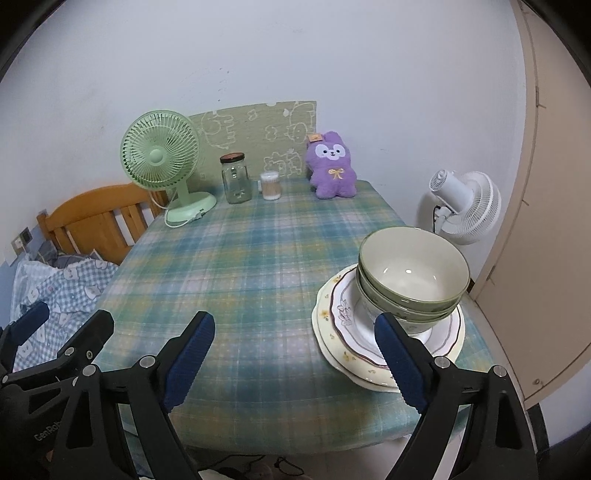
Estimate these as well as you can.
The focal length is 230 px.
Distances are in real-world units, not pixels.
the point at column 398, row 119 distance from the point at column 302, row 411: 0.83 m
depth of the point at column 347, row 104: 0.60 m
depth order the point at column 398, row 119 vs the point at column 435, row 312 - farther: the point at column 398, row 119
measured distance the point at column 347, row 104 to the point at column 302, row 429: 0.80 m
the point at column 269, row 144 rearward offset from the point at column 302, row 411: 0.46 m
viewer distance to the point at column 302, row 429: 0.19 m
